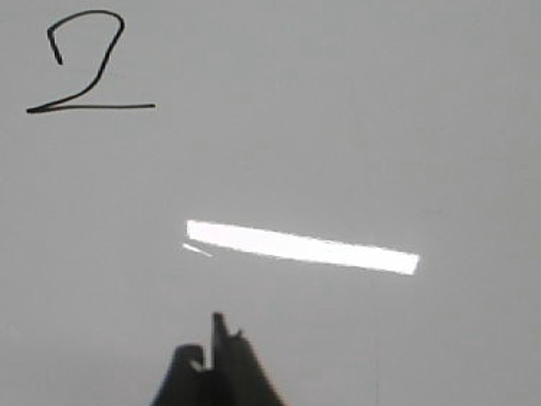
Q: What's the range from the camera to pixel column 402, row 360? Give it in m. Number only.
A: 0.363
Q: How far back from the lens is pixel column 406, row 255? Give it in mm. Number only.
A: 369
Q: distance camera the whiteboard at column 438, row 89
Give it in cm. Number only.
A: 38.3
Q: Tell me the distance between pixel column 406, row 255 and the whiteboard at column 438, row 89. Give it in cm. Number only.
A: 8.9
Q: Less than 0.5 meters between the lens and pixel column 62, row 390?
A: yes
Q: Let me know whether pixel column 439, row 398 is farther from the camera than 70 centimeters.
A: no
